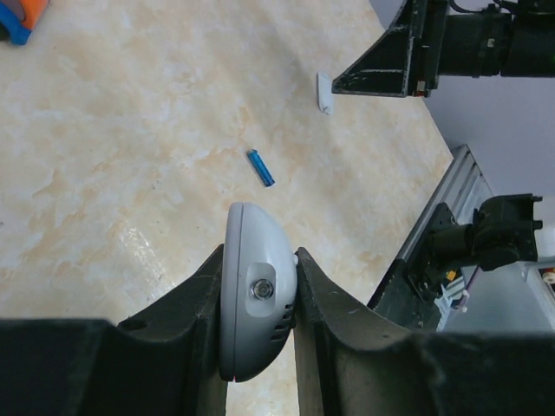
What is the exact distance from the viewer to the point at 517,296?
0.777m

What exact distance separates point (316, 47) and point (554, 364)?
566mm

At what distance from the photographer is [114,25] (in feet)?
1.116

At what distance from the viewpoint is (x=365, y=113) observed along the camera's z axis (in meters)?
0.582

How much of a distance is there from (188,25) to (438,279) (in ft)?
1.605

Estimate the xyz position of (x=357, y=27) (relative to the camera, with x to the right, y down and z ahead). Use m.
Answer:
(0.135, -0.305, 0.635)

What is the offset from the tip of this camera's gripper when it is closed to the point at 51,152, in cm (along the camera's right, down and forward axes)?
(-16.7, -6.2, 13.0)

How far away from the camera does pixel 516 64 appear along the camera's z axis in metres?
0.345

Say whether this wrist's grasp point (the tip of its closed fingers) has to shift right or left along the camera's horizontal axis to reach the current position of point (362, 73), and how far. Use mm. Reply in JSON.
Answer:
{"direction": "right", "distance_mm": 93}

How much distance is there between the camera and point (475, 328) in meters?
0.632

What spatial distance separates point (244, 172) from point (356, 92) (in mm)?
144

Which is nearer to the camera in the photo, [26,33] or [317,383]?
[317,383]

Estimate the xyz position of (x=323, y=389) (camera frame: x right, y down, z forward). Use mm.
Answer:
(9, 36, 75)

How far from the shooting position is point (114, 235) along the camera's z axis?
0.296 m

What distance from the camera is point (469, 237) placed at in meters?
0.537

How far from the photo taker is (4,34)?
265mm

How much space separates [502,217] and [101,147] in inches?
18.88

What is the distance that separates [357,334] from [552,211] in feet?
1.670

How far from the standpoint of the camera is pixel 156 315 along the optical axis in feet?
0.261

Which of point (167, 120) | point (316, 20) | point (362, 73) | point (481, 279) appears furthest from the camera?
point (481, 279)

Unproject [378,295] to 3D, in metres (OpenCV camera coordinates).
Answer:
(0.132, 0.114, 0.497)

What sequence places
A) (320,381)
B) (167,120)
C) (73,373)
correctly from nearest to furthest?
(73,373) → (320,381) → (167,120)

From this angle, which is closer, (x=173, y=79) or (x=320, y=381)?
(x=320, y=381)

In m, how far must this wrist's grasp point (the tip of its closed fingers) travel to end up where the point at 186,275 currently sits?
0.198

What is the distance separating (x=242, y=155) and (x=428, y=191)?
0.389 metres

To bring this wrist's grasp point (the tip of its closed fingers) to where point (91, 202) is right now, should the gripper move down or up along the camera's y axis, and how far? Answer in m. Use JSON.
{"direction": "up", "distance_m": 0.024}

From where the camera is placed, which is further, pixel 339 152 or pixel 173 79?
pixel 339 152
